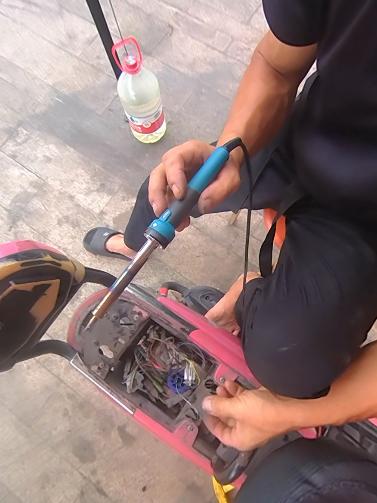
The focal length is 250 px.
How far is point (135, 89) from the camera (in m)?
0.871
